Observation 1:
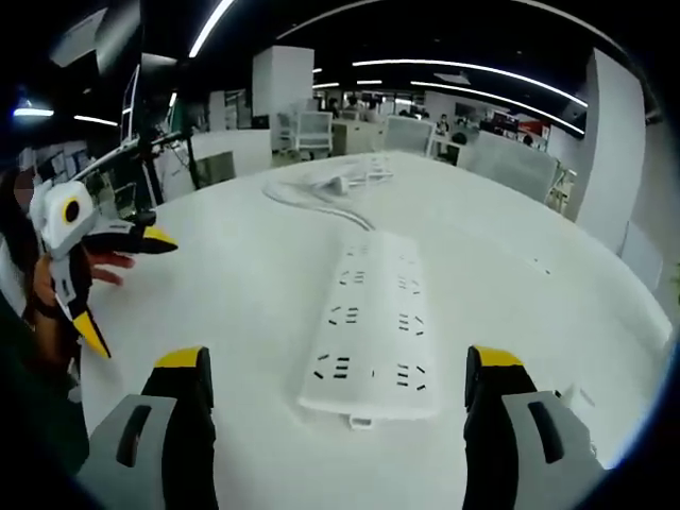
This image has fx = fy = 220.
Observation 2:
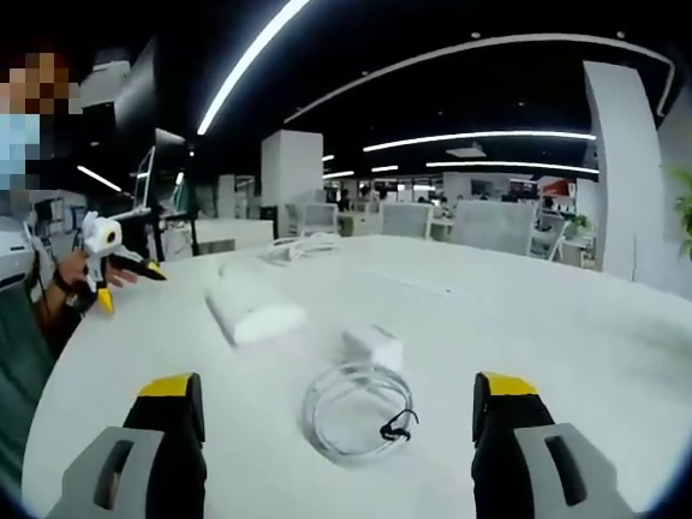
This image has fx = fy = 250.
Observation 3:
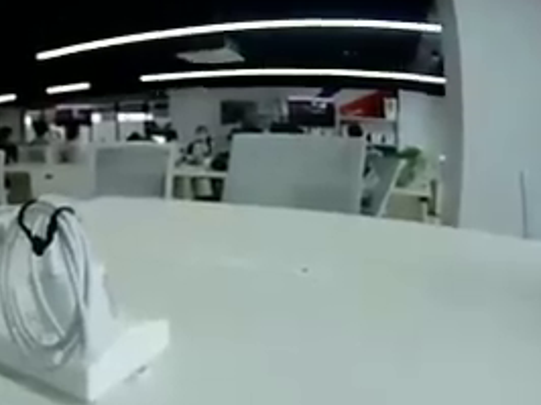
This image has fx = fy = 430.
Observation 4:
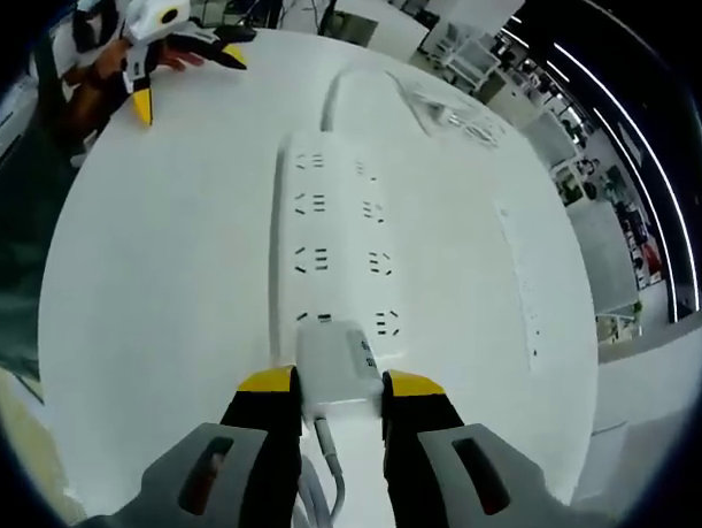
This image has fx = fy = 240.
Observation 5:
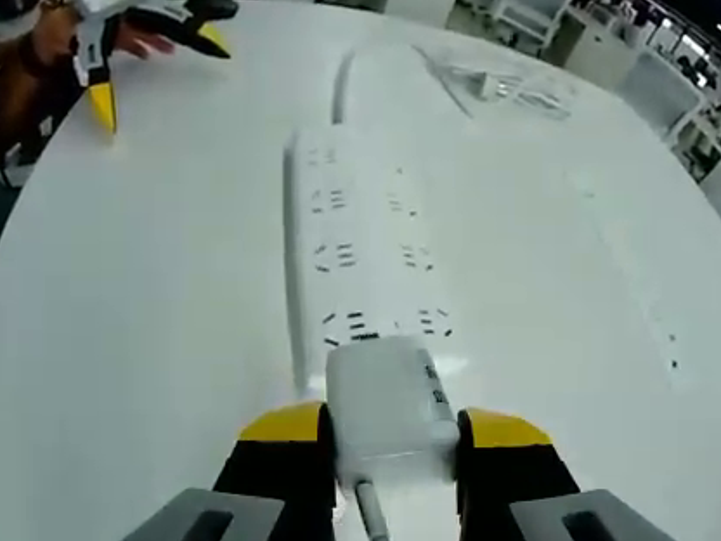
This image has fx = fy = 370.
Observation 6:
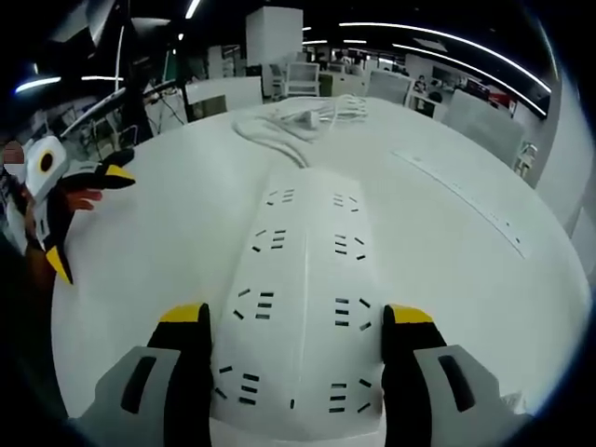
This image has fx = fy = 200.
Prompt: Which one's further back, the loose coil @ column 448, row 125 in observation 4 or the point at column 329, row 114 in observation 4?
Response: loose coil @ column 448, row 125 in observation 4

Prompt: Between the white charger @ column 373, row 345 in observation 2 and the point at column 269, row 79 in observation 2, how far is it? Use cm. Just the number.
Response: 380.3

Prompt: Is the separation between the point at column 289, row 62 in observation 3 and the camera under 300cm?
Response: Nope

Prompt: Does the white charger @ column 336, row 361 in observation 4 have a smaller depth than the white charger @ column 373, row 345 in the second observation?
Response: Yep

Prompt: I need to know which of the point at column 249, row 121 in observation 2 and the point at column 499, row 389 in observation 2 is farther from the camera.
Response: point at column 249, row 121 in observation 2

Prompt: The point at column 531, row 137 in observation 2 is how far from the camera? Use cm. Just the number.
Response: 338.5

